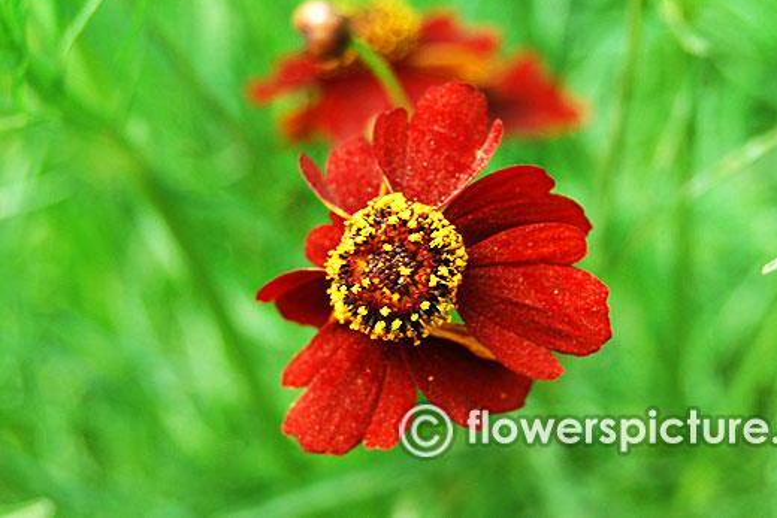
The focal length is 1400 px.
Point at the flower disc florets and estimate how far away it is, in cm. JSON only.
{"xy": [396, 269], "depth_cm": 10.9}
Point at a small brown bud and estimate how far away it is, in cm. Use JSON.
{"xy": [322, 27], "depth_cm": 12.5}
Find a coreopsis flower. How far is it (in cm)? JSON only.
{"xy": [431, 276], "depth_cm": 10.6}
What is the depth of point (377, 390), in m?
0.11
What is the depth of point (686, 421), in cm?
15.8
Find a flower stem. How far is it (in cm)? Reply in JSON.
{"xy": [381, 73], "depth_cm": 13.1}
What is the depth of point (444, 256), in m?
0.11
